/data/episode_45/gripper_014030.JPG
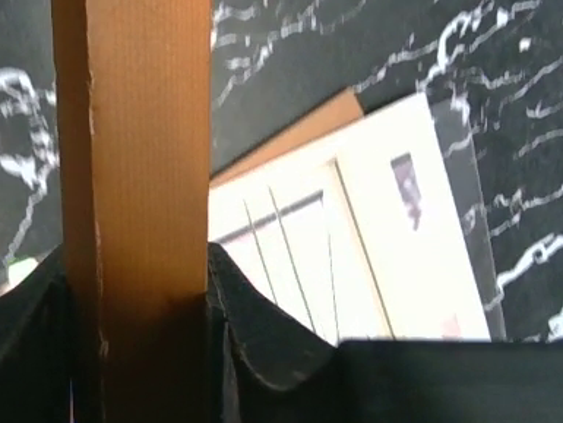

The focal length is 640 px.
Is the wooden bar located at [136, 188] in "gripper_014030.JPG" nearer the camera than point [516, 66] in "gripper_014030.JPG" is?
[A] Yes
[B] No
A
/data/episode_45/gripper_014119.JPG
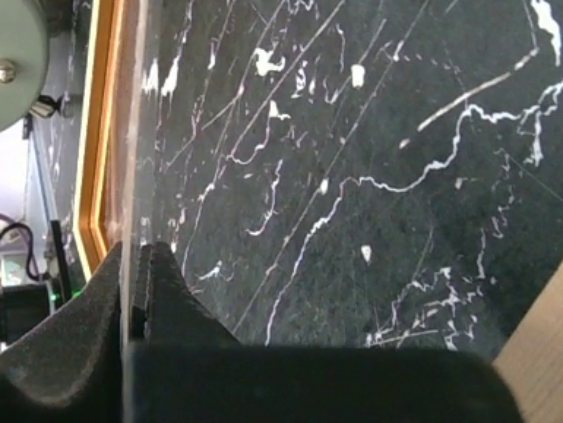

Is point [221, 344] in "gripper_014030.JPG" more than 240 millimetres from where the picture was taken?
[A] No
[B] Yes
A
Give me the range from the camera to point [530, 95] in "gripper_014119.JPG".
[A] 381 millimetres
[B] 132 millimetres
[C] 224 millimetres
B
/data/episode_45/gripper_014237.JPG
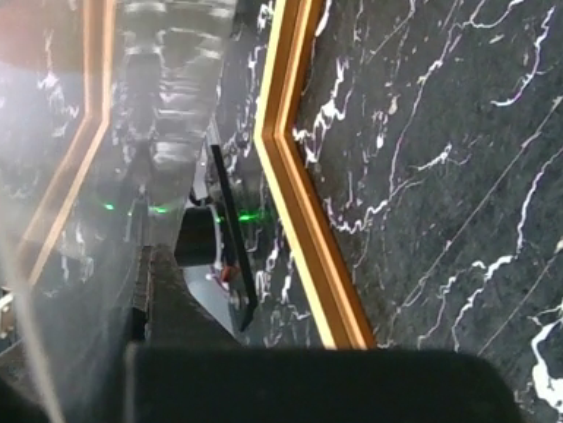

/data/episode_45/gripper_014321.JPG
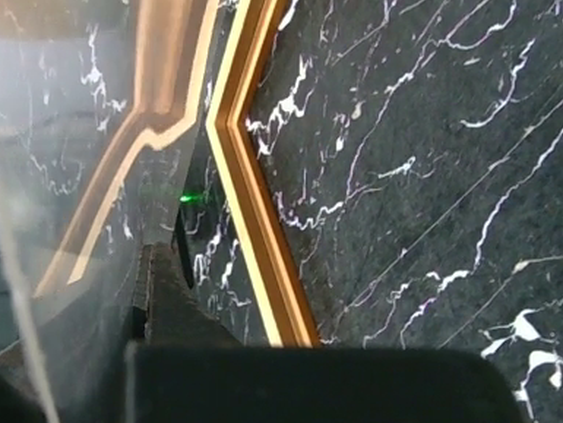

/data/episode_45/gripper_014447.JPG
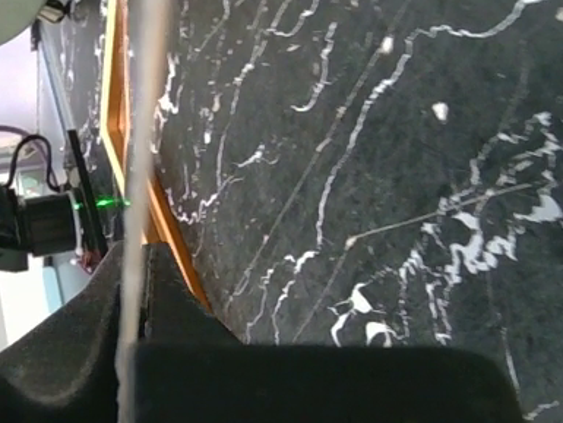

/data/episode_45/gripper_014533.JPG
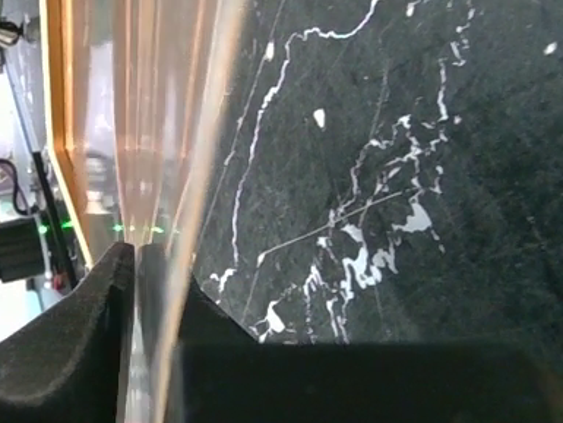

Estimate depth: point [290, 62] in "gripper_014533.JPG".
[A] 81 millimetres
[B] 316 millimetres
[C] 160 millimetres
C
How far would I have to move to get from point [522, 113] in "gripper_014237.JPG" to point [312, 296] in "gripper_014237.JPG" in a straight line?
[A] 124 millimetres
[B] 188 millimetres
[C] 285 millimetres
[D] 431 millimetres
B
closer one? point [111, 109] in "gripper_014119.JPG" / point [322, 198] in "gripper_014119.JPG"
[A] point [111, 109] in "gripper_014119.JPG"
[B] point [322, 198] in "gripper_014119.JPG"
B
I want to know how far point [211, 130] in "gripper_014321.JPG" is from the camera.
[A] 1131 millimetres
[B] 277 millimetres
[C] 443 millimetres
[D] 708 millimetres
C
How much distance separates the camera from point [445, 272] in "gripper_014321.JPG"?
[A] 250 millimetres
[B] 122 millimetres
A
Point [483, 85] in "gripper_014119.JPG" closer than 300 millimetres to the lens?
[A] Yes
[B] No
A
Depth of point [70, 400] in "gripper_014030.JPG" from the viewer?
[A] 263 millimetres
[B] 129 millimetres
B
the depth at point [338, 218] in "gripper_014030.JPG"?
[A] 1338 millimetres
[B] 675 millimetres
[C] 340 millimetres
C
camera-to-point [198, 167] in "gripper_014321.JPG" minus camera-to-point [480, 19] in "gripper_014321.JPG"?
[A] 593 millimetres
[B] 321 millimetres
B
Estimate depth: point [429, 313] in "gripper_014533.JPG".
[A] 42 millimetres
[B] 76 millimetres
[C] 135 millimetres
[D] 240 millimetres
C
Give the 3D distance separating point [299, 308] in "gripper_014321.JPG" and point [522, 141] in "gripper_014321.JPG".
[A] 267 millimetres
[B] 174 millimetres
B
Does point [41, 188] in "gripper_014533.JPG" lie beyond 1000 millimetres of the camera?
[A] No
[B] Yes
A
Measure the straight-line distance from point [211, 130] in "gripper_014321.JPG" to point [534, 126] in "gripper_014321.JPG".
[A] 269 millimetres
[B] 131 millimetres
A
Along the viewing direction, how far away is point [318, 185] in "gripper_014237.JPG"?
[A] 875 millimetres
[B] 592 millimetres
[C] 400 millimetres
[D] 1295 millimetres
C
